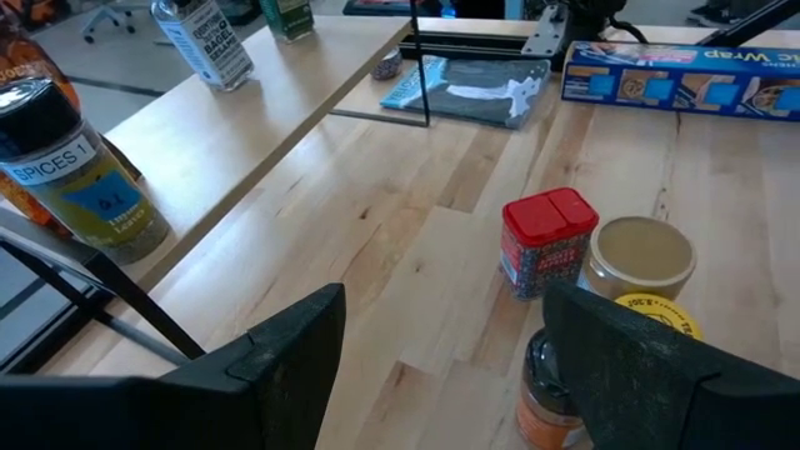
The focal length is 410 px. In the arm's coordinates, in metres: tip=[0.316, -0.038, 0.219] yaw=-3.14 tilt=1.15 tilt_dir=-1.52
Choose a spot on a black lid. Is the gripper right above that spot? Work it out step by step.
Black lid: pixel (40, 118)
Spot straight below the gripper: below the picture
Offset right in the picture ≈ -0.183 m
Offset up in the picture ≈ 0.108 m
Picture right, in the arm's axes = (cos(yaw), sin(yaw)) = (cos(-3.14), sin(-3.14)) = (-1.000, -0.002)
Picture up, in the arm's axes = (-sin(yaw), cos(yaw)) = (0.002, -1.000)
Move = offset right × picture right + offset up × picture up = -0.183 × (-1.000, -0.002) + 0.108 × (0.002, -1.000) = (0.183, -0.108) m
New position = tip + move = (0.316, -0.038) + (0.183, -0.108) = (0.499, -0.146) m
Distance to move = √(0.183² + (-0.108)²) = 0.212 m
Lined up (within 0.02 m)? 0.212 ≥ 0.02, so no
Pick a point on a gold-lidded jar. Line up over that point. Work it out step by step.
Gold-lidded jar: pixel (640, 260)
Spot straight below the gripper: below the picture
Offset right in the picture ≈ 0.122 m
Offset up in the picture ≈ 0.097 m
Picture right, in the arm's axes = (cos(yaw), sin(yaw)) = (cos(-3.14), sin(-3.14)) = (-1.000, -0.002)
Picture up, in the arm's axes = (-sin(yaw), cos(yaw)) = (0.002, -1.000)
Move = offset right × picture right + offset up × picture up = 0.122 × (-1.000, -0.002) + 0.097 × (0.002, -1.000) = (-0.122, -0.097) m
New position = tip + move = (0.316, -0.038) + (-0.122, -0.097) = (0.194, -0.135) m
Distance to move = √((-0.122)² + (-0.097)²) = 0.156 m
Already lined up (within 0.02 m)? 0.156 ≥ 0.02, so no
